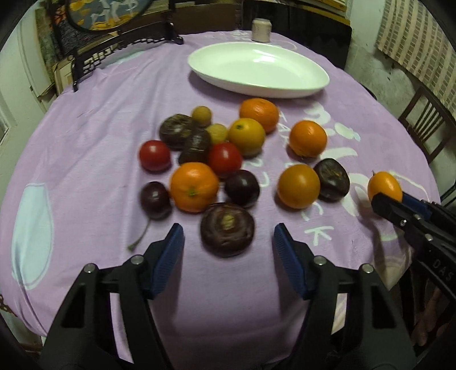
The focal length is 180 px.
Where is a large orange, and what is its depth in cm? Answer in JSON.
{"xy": [193, 184], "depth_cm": 12.0}
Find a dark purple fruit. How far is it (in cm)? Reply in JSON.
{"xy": [241, 185], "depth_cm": 12.7}
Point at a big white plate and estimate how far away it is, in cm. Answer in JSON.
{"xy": [249, 68], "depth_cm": 28.2}
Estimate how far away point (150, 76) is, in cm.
27.7
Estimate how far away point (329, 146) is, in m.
0.184
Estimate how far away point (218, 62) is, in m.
0.291
